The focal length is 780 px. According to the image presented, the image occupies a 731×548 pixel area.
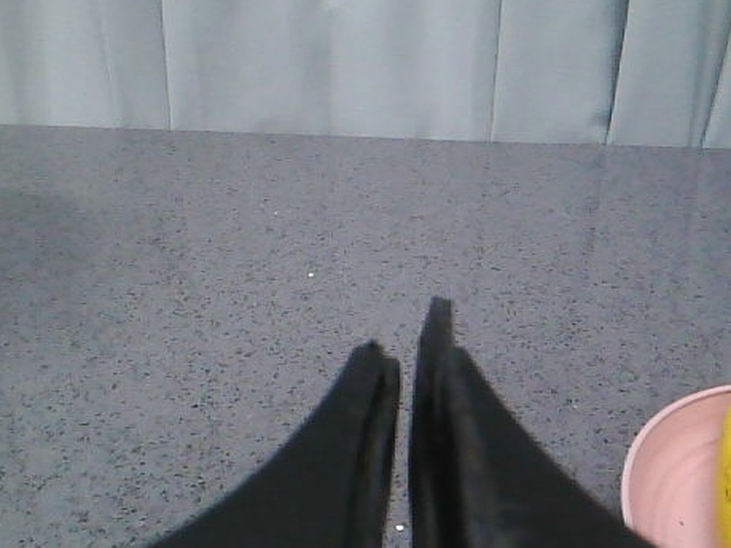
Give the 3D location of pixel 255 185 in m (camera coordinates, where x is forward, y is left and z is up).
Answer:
(0.671, 0.094, 0.076)

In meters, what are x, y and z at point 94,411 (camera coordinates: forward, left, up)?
(0.416, 0.137, -0.069)

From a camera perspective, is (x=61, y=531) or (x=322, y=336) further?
(x=322, y=336)

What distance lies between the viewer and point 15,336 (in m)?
0.48

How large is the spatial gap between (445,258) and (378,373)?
0.45m

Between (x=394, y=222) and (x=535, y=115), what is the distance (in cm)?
23.6

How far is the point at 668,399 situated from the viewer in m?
0.41

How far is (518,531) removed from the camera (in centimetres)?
7.2

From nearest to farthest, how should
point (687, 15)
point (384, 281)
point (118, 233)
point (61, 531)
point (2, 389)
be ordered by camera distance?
point (61, 531)
point (2, 389)
point (384, 281)
point (118, 233)
point (687, 15)

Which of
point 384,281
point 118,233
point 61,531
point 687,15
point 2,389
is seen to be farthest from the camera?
point 687,15

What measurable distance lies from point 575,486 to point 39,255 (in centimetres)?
54.3

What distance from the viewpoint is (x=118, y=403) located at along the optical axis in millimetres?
421

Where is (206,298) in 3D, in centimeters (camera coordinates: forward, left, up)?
(51.1, 10.1, -1.5)

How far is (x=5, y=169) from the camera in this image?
27.81 inches

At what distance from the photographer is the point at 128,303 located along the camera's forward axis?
507 mm

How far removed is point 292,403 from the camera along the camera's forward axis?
41.6cm

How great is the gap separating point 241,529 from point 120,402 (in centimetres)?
37.2

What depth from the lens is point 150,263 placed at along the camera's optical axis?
1.811 ft

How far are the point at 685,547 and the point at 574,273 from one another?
0.776 ft

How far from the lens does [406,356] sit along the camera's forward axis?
454mm

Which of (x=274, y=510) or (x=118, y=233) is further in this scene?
(x=118, y=233)

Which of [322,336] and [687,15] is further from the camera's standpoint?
[687,15]

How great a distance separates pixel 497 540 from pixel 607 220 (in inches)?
22.44
